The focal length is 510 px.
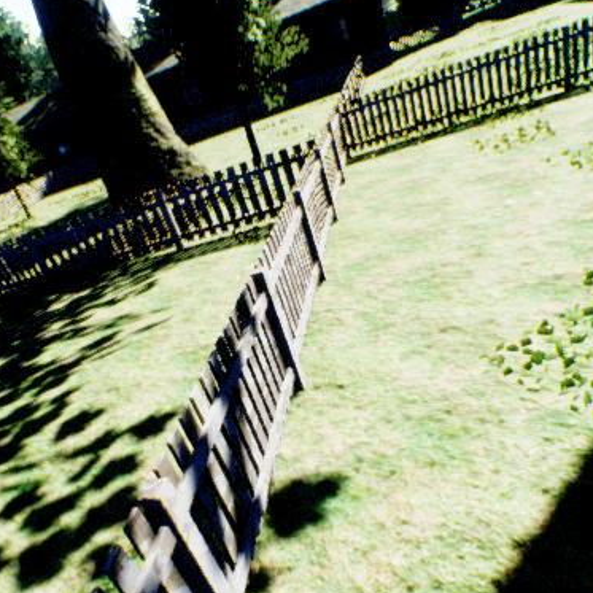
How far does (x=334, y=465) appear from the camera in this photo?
3908 millimetres

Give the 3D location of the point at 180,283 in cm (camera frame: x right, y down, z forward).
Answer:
(-210, -19, 902)

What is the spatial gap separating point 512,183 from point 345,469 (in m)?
6.12

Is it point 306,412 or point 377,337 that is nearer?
point 306,412

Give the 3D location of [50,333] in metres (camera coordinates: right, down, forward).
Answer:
(-4.49, 0.68, 8.84)

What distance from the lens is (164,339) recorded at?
704cm

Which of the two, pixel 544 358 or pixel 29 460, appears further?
pixel 29 460

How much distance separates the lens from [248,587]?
10.2ft

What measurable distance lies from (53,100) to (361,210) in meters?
42.7

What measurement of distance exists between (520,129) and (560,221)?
16.1ft

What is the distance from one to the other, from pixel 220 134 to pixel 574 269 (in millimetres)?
29297

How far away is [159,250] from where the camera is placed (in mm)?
11270

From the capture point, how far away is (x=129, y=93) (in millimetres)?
16038

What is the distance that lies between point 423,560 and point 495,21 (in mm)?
40237

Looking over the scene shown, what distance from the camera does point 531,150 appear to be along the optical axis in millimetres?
9504

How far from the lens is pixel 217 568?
2545mm

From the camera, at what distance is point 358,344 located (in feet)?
17.8

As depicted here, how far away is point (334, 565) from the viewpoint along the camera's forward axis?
3106 mm

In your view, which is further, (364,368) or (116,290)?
(116,290)

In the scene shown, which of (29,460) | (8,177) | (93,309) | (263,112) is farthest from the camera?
(263,112)

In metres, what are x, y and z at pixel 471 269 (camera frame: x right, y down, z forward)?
(2.00, -0.27, 6.19)

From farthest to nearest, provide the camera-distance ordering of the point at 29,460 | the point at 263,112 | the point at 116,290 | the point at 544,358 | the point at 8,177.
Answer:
the point at 263,112, the point at 8,177, the point at 116,290, the point at 29,460, the point at 544,358

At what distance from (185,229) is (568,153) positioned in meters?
7.08
